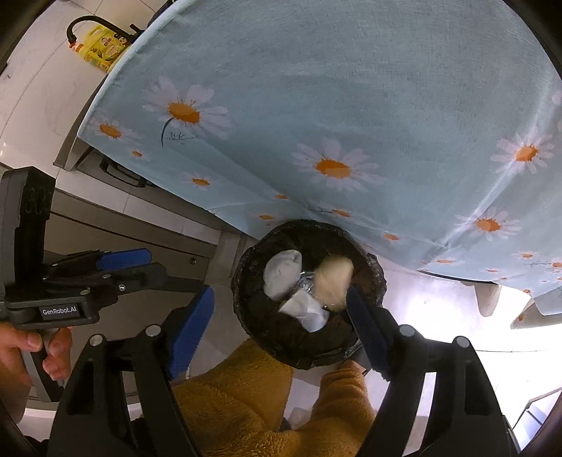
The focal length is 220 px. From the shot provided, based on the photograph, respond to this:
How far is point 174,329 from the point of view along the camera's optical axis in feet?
0.242

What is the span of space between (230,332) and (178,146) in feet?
3.246

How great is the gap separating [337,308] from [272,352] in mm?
146

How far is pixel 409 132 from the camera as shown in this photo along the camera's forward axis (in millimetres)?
71

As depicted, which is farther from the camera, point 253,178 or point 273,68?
point 253,178

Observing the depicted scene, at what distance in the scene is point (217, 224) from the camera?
1.085 m

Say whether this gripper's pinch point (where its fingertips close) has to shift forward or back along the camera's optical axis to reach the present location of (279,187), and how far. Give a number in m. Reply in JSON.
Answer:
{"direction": "forward", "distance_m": 0.079}

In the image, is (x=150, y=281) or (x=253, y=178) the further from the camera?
(x=253, y=178)

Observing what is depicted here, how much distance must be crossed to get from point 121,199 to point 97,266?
2.040ft

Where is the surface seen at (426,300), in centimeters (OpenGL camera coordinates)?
(56.6, -25.5, -65.4)

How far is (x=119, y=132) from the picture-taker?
0.135 m

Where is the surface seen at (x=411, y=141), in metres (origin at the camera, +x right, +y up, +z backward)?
(0.058, 0.040, -0.076)

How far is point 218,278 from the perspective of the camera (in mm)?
1055

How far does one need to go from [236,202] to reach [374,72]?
27.5 centimetres

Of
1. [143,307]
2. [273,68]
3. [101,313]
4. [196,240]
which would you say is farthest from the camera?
[196,240]

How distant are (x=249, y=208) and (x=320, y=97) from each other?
0.878 feet

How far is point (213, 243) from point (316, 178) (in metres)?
1.007

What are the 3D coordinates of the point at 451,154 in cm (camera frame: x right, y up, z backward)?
(7.8, 3.5, -6.9)

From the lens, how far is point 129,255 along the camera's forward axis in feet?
0.574

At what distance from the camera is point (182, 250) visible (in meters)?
0.921

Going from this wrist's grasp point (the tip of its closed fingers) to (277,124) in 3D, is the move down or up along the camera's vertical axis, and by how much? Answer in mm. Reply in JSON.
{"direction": "up", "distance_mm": 91}

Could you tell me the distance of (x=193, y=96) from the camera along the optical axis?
3.38 inches

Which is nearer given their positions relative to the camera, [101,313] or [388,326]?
[388,326]

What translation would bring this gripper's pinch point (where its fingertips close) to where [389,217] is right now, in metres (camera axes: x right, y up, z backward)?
(0.097, 0.051, -0.045)

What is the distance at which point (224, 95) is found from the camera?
0.273ft

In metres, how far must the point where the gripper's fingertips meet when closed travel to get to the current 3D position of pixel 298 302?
0.269

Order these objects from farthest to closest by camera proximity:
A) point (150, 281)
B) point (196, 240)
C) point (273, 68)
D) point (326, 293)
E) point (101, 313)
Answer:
1. point (196, 240)
2. point (101, 313)
3. point (326, 293)
4. point (150, 281)
5. point (273, 68)
